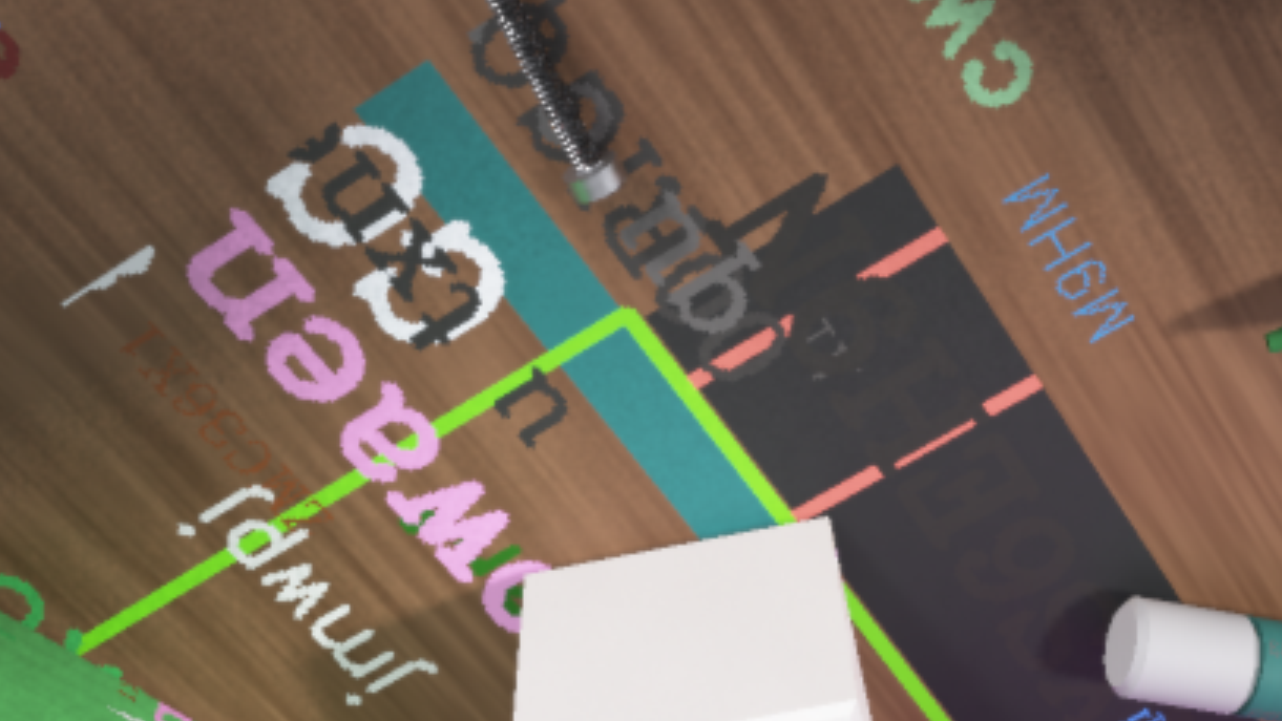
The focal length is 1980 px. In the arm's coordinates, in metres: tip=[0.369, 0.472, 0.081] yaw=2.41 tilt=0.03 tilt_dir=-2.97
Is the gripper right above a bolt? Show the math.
Bolt: at (549, 89)
Spot straight below the gripper: (544, 25)
Error right in the image ≈ 0.000 m
Error up in the image ≈ -0.005 m
Image right, in the arm's axes = (cos(yaw), sin(yaw)) = (cos(2.41), sin(2.41)) = (-0.744, 0.668)
Image up, in the arm's axes = (-sin(yaw), cos(yaw)) = (-0.668, -0.744)
Move = error right × image right + error up × image up = 0.000 × (-0.744, 0.668) + (-0.005) × (-0.668, -0.744) = (0.003, 0.004) m
Target = tip + move = (0.369, 0.472) + (0.003, 0.004) = (0.372, 0.476) m
Distance to move = √(0.003² + 0.004²) = 0.005 m
Lined up (within 0.02 m)? 0.005 < 0.02, so yes
